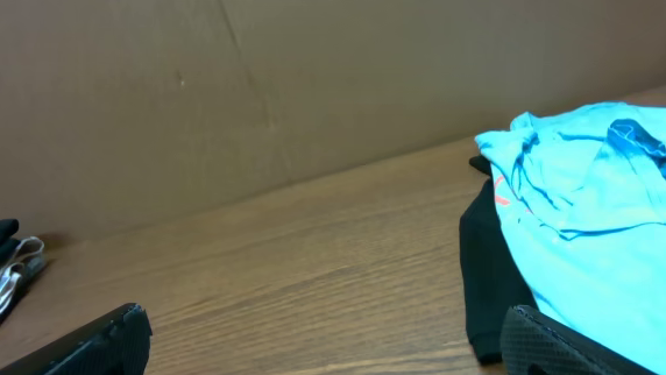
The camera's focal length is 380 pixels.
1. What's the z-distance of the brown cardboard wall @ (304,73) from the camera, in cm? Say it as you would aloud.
fifty-six centimetres
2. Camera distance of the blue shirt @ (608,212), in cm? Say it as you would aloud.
thirty-four centimetres
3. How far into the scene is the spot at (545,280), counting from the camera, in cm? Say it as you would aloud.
thirty centimetres
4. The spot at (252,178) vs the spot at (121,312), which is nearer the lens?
the spot at (121,312)
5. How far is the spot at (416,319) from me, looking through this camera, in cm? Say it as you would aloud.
thirty-two centimetres
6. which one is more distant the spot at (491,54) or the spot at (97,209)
the spot at (97,209)
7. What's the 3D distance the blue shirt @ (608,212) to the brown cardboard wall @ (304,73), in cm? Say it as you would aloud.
forty-one centimetres
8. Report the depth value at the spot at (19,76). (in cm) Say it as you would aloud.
fifty-five centimetres
